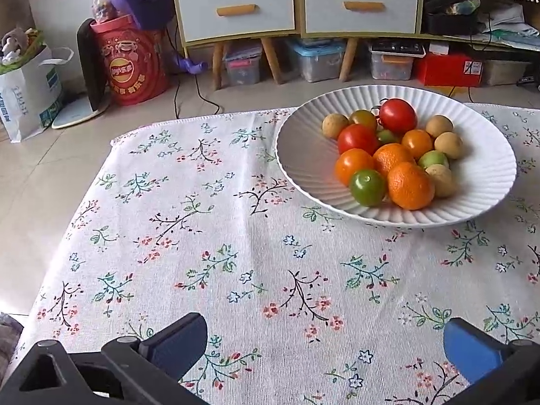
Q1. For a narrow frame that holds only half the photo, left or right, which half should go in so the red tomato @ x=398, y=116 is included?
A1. right

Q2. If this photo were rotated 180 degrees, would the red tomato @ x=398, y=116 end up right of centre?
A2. no

